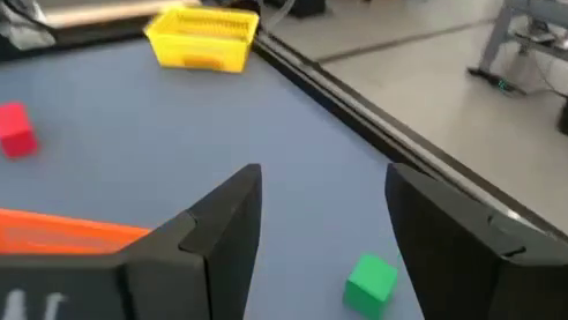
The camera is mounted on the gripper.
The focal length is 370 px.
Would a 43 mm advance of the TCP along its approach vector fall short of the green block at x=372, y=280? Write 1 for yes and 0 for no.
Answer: 1
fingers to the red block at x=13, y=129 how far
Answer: about 15.0 in
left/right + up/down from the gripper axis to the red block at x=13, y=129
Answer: left: 11.1 in, down: 3.4 in
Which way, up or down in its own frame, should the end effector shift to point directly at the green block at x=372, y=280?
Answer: down
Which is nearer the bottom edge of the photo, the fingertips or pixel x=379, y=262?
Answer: pixel x=379, y=262
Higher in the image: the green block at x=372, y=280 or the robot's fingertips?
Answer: the robot's fingertips
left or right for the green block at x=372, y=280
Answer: right
